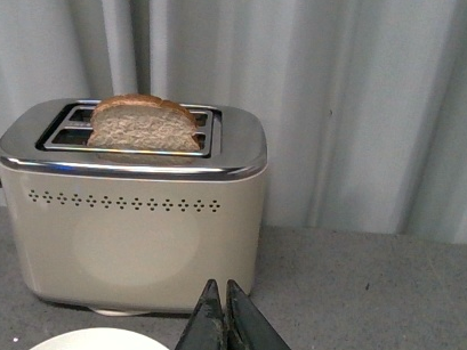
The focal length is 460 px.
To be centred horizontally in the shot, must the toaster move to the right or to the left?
right
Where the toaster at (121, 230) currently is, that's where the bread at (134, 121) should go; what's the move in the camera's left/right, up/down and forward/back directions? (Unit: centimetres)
1.3 cm to the left, 9.6 cm down and 2.0 cm forward
